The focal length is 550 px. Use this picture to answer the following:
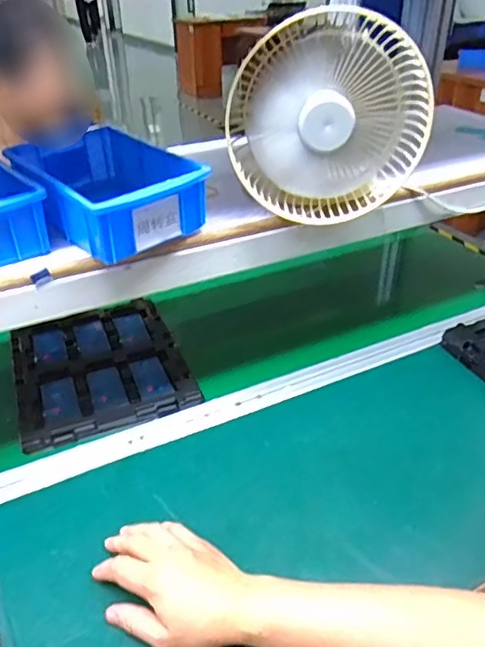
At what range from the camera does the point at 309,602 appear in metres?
0.425

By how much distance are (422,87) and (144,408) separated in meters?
0.465

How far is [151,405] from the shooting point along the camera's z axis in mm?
680

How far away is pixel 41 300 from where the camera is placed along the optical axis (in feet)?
1.730

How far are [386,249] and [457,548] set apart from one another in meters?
0.754

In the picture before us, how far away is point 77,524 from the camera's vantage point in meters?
0.543

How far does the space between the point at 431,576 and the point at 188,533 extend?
226mm

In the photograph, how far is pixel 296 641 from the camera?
41.1 cm

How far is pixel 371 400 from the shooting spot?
2.248ft

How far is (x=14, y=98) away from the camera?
3.608 ft

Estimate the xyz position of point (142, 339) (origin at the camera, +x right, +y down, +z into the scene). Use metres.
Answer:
(-0.145, 0.024, 0.794)

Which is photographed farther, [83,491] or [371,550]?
[83,491]

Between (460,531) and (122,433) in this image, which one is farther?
(122,433)

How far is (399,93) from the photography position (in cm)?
55.0

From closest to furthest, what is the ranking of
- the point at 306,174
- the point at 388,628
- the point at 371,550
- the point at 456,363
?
the point at 388,628 < the point at 371,550 < the point at 306,174 < the point at 456,363

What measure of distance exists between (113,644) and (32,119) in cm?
103.5

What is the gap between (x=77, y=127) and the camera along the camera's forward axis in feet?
4.074

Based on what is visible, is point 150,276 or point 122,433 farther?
point 122,433

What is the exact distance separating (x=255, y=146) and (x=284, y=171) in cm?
3.9

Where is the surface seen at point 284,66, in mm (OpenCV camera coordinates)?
(40, -243, 522)

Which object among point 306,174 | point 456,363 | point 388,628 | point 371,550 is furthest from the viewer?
point 456,363

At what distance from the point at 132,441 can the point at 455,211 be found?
0.501m

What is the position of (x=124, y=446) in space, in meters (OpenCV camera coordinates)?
(-0.137, 0.142, 0.635)
